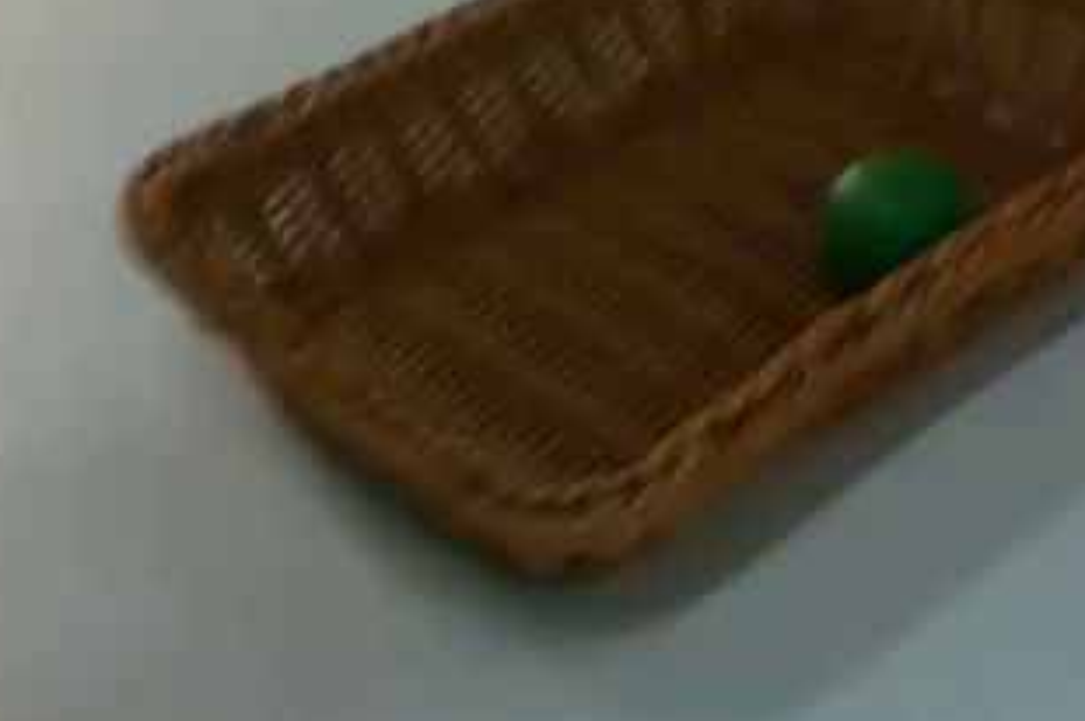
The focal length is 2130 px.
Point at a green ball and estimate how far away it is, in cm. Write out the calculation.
Location: (901, 201)
Edges: (824, 248), (952, 168)
Apparent size = √((952 − 824)² + (248 − 168)²) = 151 px
Real size ≈ 4.1 cm
Depth = focal length × real size / apparent size = 2130 × 4.1 / 151 = 57.8 cm
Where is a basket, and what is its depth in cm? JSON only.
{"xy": [512, 253], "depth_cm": 64.1}
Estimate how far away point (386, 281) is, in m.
0.635
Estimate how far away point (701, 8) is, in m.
0.693
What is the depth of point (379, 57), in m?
0.625
